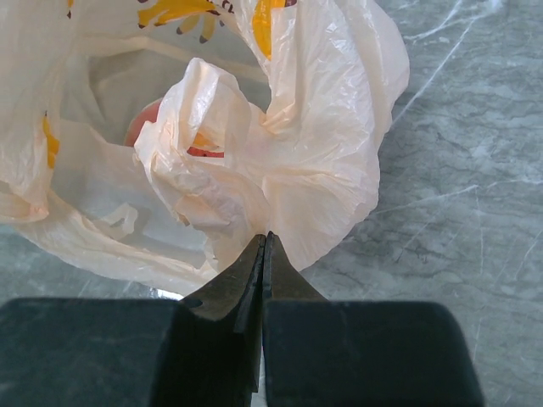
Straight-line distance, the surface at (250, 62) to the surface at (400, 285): 233 millimetres.
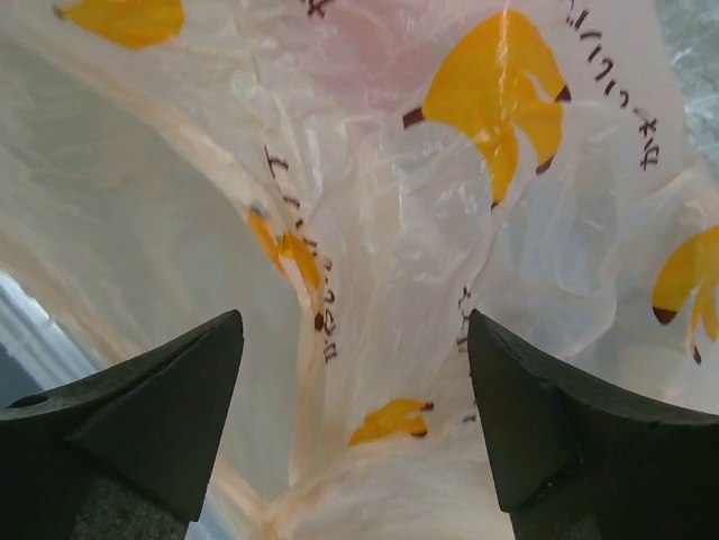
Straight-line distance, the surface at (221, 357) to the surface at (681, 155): 240 millimetres.
